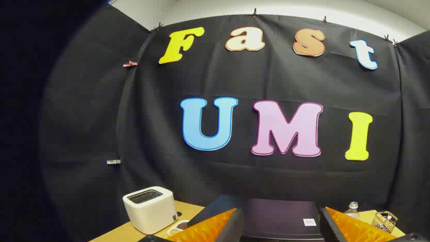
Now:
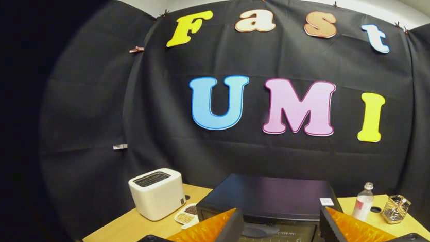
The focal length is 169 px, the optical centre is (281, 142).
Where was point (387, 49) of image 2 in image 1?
[375, 65]
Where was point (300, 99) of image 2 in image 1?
[288, 121]
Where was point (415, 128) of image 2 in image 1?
[404, 144]
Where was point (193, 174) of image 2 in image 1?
[185, 192]
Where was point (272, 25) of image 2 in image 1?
[262, 44]
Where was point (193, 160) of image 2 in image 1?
[185, 179]
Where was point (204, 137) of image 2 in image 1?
[195, 157]
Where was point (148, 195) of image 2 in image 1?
[141, 211]
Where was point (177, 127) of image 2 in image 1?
[168, 145]
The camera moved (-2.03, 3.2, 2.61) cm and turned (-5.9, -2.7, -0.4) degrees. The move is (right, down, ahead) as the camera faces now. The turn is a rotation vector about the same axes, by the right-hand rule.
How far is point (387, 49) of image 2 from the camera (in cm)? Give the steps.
Match in image 1: (375, 65)
Lens distortion: too large to triangulate
Estimated depth ≈ 84.9 cm
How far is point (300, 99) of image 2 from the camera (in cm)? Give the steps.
Match in image 1: (288, 121)
Lens distortion: too large to triangulate
Estimated depth ≈ 84.9 cm
